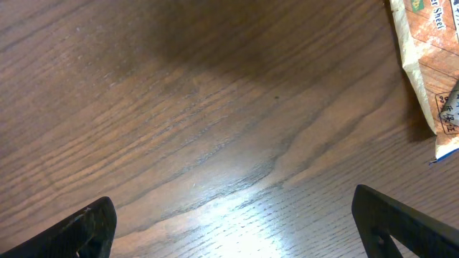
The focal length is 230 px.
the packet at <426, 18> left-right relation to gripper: Right.
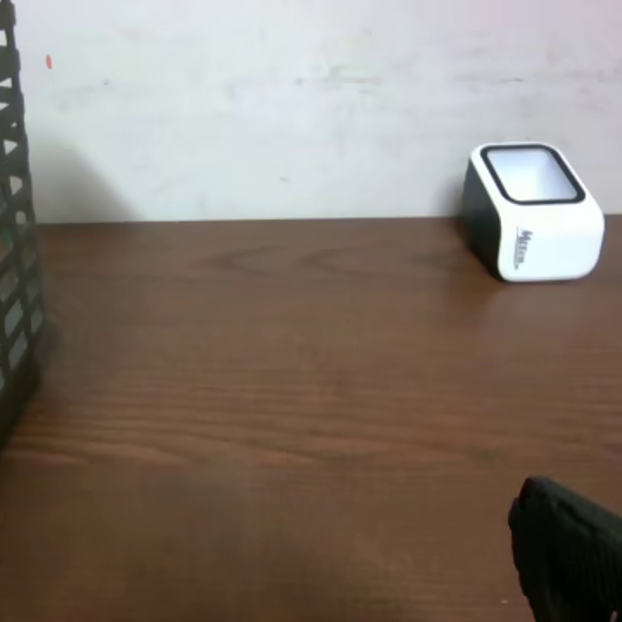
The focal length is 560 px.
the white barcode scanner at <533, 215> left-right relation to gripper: Right.
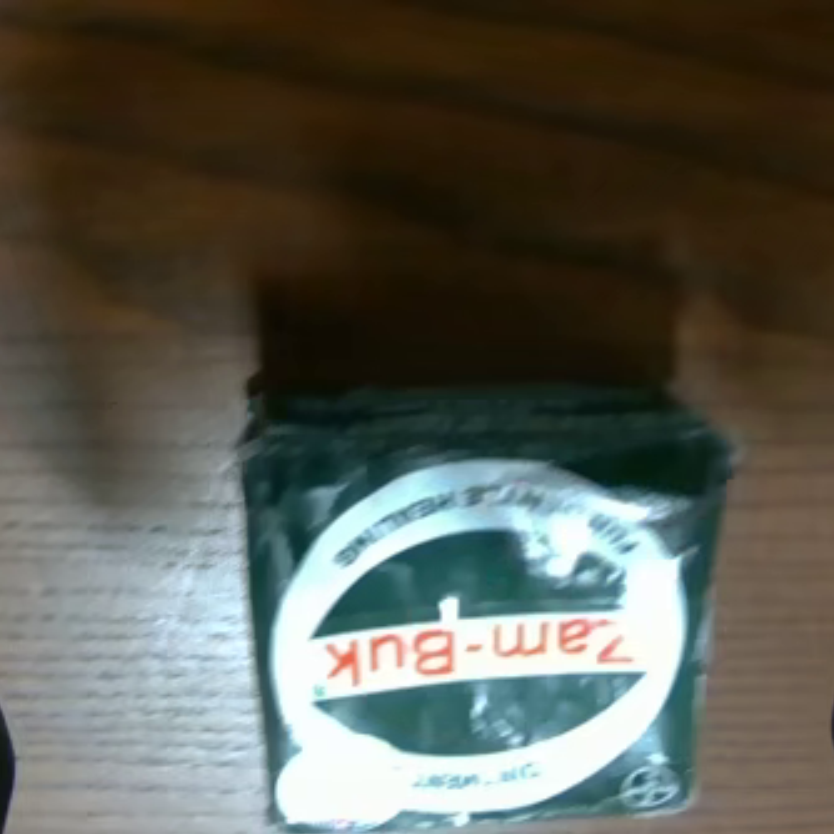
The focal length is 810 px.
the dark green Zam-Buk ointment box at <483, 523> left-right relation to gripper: Right.
